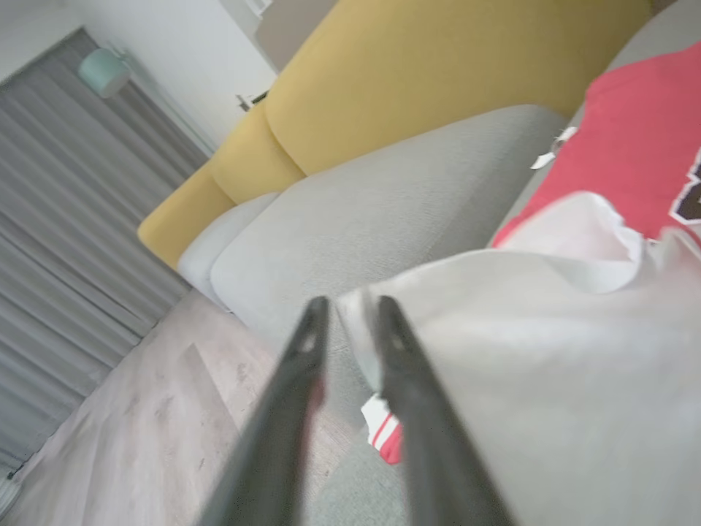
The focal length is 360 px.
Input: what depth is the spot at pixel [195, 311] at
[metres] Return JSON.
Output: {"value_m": 2.47}
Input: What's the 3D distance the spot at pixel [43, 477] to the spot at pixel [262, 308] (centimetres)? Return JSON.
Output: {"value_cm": 253}
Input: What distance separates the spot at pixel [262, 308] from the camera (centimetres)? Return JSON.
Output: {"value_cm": 66}
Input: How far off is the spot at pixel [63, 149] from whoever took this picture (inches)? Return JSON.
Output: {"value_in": 107}
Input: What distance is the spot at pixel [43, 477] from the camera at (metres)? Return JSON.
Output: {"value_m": 2.03}
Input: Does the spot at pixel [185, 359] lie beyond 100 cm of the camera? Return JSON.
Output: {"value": true}
